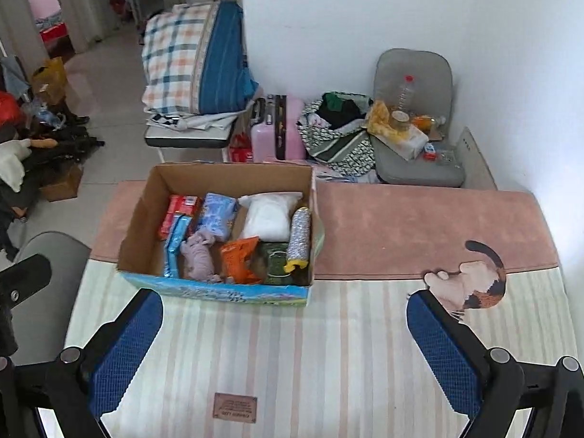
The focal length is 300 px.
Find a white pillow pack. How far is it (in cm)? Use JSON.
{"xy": [267, 214], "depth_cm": 55.4}
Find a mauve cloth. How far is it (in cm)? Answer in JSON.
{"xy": [198, 249], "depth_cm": 52.0}
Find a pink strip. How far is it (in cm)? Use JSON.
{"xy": [420, 230], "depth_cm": 60.4}
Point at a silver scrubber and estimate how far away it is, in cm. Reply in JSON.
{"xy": [299, 235], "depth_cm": 50.4}
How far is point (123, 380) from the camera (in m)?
0.073
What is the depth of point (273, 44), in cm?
111.8
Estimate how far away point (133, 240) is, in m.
0.496
